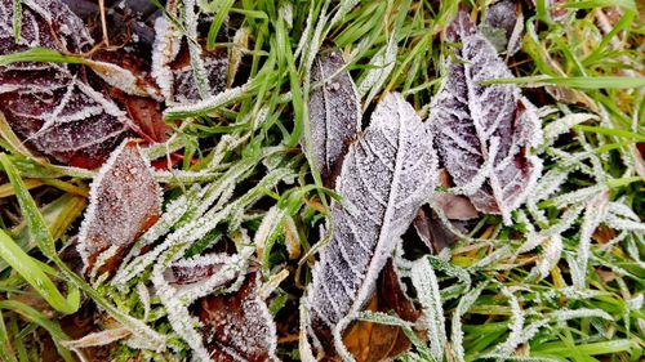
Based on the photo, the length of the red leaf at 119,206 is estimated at 4.7 centimeters.
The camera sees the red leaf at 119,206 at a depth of 34.7 centimeters.
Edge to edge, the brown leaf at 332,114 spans 1.9 centimeters.
